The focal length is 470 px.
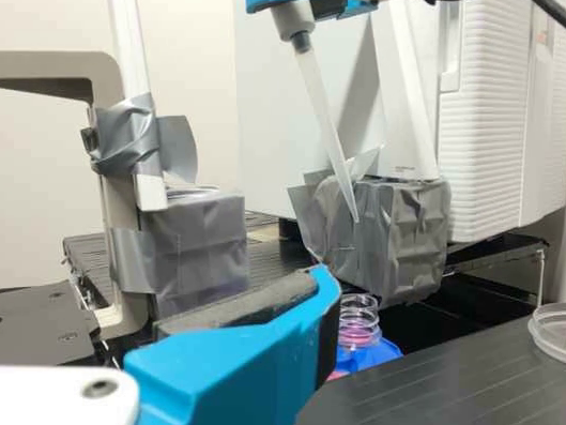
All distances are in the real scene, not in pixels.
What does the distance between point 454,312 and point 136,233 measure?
24.89 inches

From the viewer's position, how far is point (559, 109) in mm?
655

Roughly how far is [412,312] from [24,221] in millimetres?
831

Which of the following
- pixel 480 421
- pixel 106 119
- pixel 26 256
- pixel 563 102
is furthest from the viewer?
pixel 26 256

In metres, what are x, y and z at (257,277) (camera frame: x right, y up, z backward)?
(-0.031, -0.078, -0.556)

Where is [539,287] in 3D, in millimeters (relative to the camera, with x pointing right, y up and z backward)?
(369, -108, -689)

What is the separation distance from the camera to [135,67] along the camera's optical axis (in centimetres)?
36.3

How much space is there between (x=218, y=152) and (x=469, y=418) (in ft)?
3.249

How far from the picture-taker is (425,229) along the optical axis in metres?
0.486

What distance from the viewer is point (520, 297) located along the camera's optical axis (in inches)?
28.73

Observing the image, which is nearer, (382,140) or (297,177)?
(382,140)

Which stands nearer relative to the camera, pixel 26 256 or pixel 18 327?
pixel 18 327

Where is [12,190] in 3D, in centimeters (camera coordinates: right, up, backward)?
(-58.0, 4.8, -99.6)

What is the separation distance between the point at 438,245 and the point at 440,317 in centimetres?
37.8

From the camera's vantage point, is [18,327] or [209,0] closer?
[18,327]

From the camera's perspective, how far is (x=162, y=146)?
0.361 meters

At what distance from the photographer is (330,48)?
59.9 cm

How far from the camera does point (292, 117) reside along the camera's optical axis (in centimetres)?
65.9

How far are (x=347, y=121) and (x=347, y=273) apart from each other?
199 millimetres

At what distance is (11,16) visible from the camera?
967mm

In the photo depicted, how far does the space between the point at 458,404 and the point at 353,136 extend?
14.38 inches

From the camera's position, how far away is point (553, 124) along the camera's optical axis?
64.1 centimetres

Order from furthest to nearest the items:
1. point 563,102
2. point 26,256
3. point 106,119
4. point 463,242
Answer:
point 26,256 > point 563,102 > point 463,242 > point 106,119
